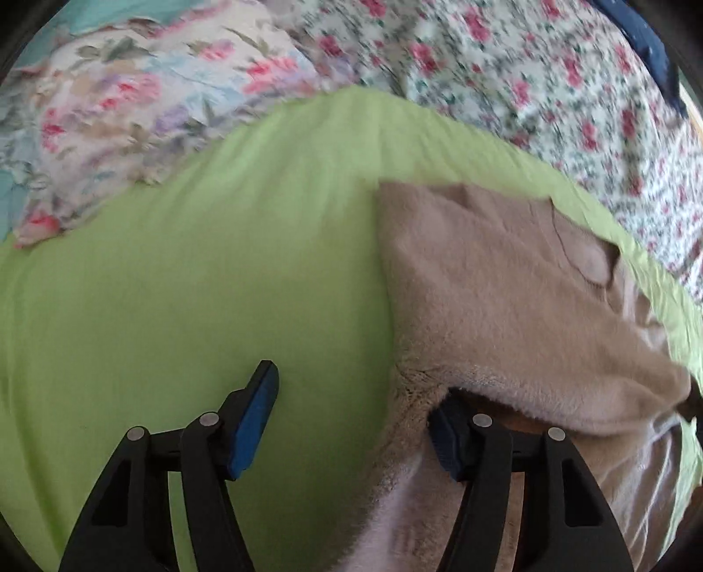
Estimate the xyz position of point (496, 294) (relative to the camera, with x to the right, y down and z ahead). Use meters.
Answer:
(0.093, -0.002, 0.152)

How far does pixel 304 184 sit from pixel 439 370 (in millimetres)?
165

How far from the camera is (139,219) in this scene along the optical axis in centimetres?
16.3

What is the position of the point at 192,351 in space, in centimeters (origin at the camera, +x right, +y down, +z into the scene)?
(-7.9, 2.8, 12.2)

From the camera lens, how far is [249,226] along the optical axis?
0.561 feet

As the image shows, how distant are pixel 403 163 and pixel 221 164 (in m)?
0.17

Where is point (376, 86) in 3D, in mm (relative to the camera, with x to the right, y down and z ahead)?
(45, -310, 312)

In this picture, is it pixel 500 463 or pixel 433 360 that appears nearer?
pixel 500 463

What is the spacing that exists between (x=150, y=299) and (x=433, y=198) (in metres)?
0.20

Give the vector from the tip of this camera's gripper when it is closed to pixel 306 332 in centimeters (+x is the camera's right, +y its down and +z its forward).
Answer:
(-2.1, -1.6, 0.9)

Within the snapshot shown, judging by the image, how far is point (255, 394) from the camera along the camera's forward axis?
89 millimetres

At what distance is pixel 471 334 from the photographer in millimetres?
126

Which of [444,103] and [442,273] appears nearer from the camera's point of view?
[442,273]

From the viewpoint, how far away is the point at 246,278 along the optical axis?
0.495 feet

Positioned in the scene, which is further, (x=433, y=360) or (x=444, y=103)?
(x=444, y=103)

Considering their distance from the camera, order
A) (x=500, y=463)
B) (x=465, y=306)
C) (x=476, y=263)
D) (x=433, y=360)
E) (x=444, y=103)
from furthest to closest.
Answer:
(x=444, y=103), (x=476, y=263), (x=465, y=306), (x=433, y=360), (x=500, y=463)

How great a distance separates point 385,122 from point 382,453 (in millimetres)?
303

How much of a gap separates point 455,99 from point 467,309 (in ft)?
1.13

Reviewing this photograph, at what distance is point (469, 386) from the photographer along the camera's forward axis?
104mm

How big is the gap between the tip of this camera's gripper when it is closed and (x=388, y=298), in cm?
5.0

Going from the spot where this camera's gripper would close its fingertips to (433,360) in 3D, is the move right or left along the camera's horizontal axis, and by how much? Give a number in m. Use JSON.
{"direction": "right", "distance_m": 0.037}

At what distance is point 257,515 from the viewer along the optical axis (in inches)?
3.35

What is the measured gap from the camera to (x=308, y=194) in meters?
0.19

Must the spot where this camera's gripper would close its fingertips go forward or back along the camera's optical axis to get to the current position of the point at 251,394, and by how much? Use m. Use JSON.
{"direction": "back", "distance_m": 0.043}

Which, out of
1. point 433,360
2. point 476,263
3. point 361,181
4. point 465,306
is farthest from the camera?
point 361,181

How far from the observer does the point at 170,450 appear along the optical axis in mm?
61

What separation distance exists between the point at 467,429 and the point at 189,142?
305mm
